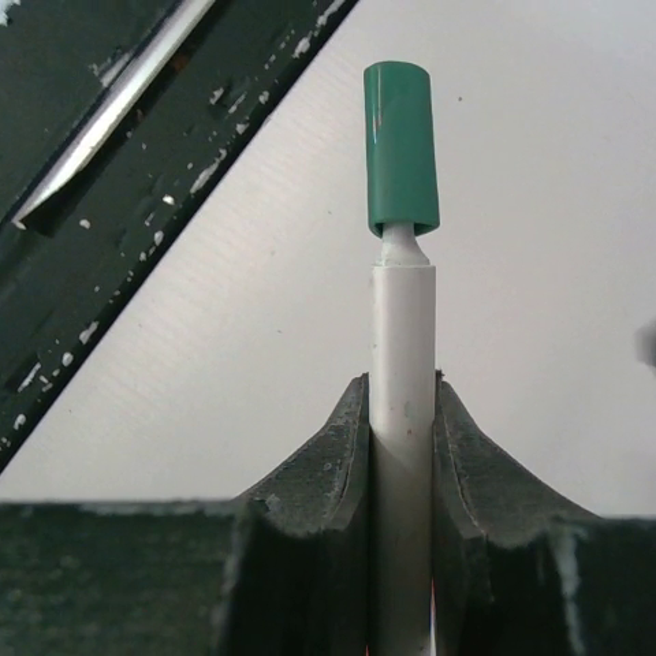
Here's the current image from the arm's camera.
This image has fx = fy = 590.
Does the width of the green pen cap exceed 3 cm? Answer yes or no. no
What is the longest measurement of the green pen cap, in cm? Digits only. 2.8
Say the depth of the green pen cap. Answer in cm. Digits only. 10.2
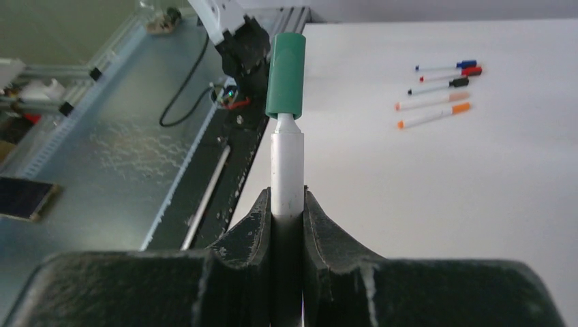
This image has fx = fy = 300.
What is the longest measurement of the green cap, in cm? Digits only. 2.8
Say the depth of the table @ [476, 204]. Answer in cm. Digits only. 40.8
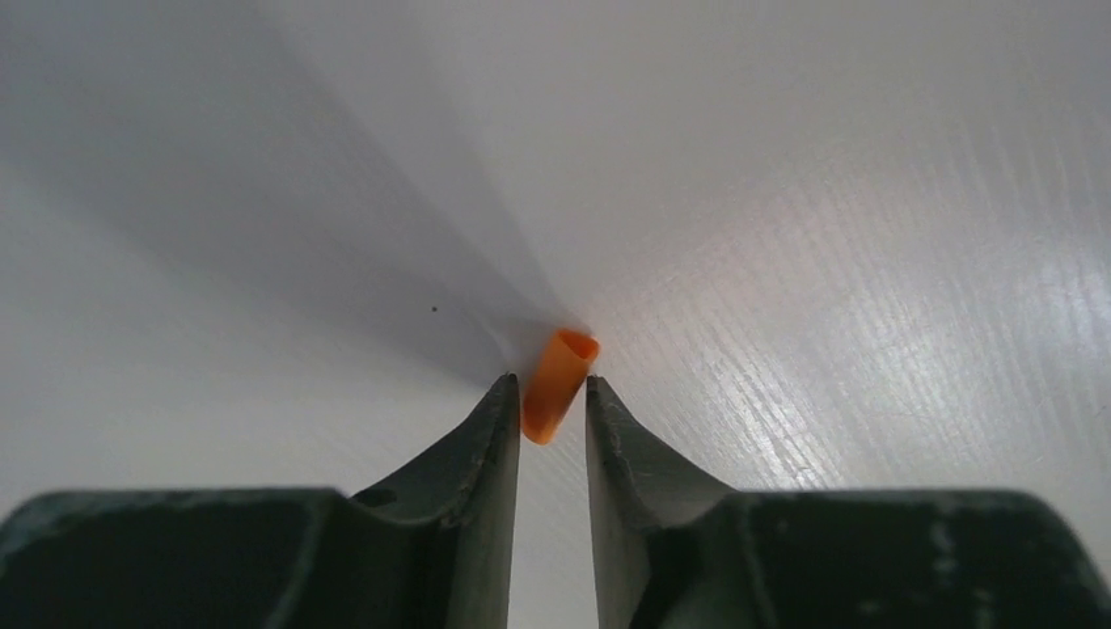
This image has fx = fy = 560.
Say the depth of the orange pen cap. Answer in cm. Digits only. 14.3
